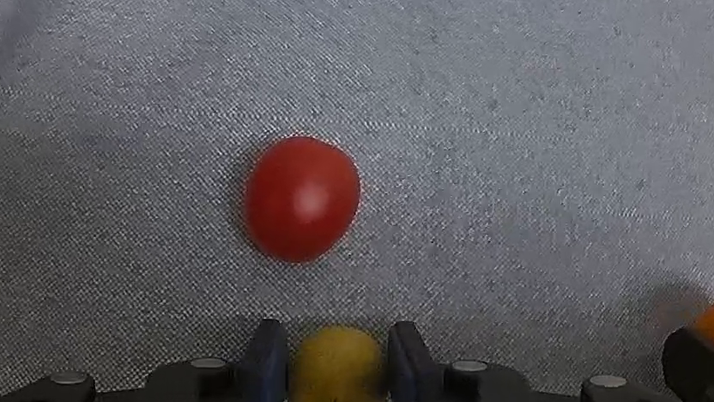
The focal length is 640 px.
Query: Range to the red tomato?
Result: Approximately 6.6 inches
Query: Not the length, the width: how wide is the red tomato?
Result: Approximately 1.2 inches
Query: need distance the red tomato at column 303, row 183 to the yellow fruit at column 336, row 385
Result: Approximately 2.1 inches
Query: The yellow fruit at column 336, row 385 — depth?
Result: Approximately 5.8 inches
